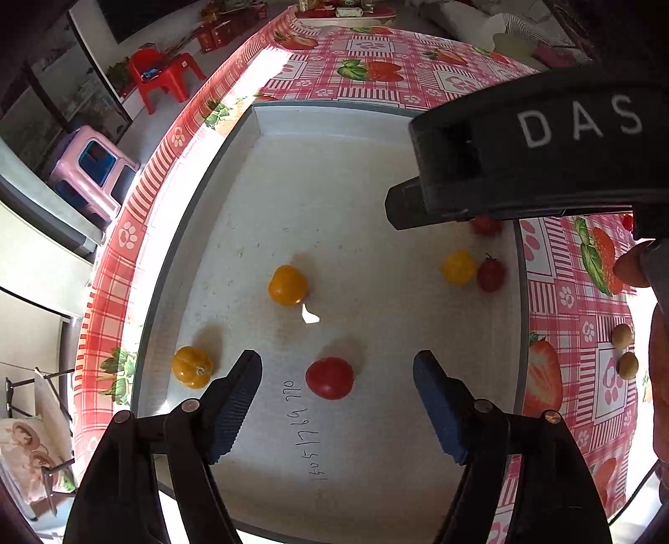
<question>Does the camera see the surface at (478, 187) at a greater distance than the surface at (162, 206)? Answer yes or no.</question>
<answer>no</answer>
<question>Give me the direct distance from the surface at (162, 206) to the surface at (478, 187).</question>
<answer>7.9 inches</answer>
<question>Give me the range from the camera to the surface at (329, 378).</question>
<answer>4.7 inches</answer>
<question>How far away from the viewer does the surface at (483, 266) sit?</question>
<answer>5.5 inches</answer>
<question>Is the surface at (433, 389) further away from the camera than the surface at (189, 279)? Answer yes or no.</question>
<answer>no</answer>
<question>From the surface at (433, 389), how far is the surface at (483, 266)?</question>
<answer>3.6 inches</answer>
<question>For the log: distance between the surface at (329, 378) and the surface at (189, 279)?</question>
<answer>4.4 inches</answer>
<question>From this vantage point, how far off is the surface at (187, 289)?</question>
<answer>6.0 inches</answer>
